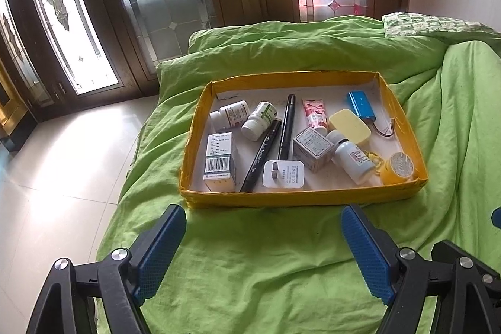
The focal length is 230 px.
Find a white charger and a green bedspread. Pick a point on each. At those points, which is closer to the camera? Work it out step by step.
White charger: at (283, 174), depth ≈ 27.4 cm
Green bedspread: at (274, 291), depth ≈ 20.8 cm
Comparison: 20.8 < 27.4
Closer to the camera: green bedspread
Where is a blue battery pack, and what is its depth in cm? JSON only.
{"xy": [362, 103], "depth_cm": 34.7}
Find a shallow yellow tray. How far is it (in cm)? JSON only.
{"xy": [296, 199], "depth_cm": 25.0}
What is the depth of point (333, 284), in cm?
20.3
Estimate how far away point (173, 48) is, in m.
1.16
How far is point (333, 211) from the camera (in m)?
0.26
